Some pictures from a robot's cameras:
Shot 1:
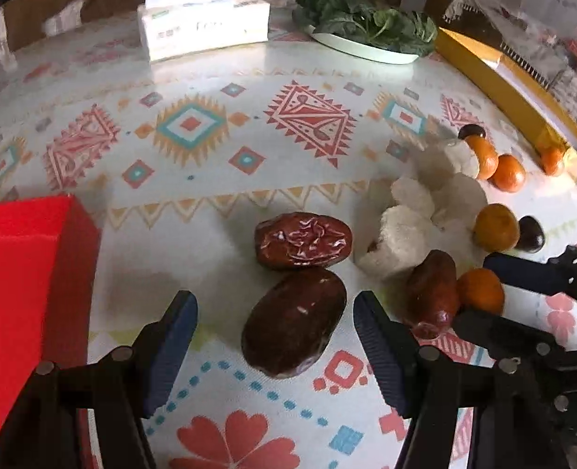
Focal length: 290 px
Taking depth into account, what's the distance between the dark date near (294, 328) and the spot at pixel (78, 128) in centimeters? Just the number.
22.7
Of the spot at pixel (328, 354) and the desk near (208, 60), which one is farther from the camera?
desk near (208, 60)
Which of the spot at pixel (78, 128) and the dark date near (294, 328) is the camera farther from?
spot at pixel (78, 128)
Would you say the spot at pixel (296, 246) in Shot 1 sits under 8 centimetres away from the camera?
No.
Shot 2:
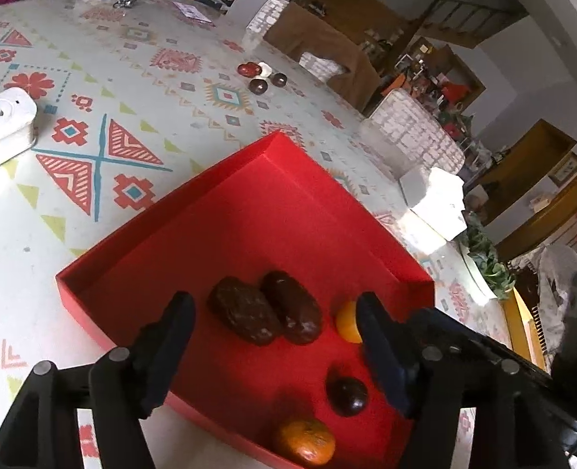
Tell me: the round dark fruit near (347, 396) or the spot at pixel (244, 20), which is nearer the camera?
round dark fruit near (347, 396)
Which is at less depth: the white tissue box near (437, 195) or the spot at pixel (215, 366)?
spot at pixel (215, 366)
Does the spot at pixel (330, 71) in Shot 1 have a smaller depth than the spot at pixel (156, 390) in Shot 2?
No.
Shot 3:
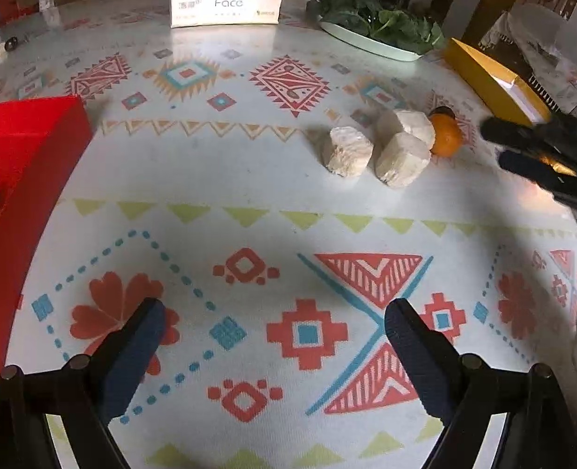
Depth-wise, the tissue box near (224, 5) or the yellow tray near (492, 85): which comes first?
tissue box
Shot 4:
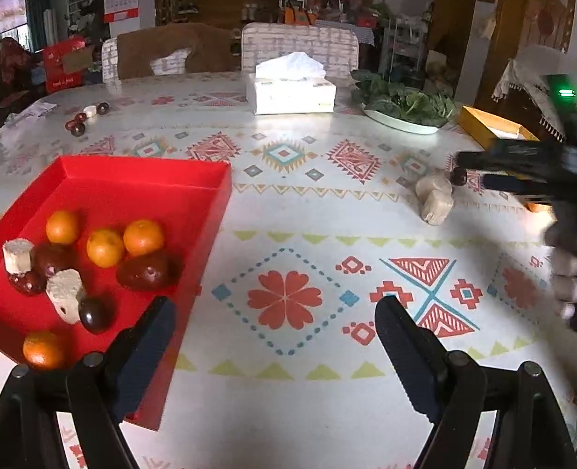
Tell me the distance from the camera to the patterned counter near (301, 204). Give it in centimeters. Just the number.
29.0
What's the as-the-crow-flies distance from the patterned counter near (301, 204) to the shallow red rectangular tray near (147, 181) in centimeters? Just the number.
17.1
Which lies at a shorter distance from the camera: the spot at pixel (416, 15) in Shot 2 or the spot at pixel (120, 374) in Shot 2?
spot at pixel (120, 374) in Shot 2
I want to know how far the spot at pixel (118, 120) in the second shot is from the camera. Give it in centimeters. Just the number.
19.9
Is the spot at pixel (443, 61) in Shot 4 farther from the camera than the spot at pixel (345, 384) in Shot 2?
Yes.
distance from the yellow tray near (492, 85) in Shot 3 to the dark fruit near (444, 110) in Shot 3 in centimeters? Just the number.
21.3
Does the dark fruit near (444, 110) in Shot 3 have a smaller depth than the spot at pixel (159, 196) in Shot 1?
No.
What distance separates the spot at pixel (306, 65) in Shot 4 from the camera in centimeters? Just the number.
44.2
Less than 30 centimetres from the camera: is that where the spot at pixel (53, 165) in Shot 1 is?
Yes.
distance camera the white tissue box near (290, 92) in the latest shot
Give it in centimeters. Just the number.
42.3
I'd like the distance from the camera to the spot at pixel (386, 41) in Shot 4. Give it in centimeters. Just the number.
316.2
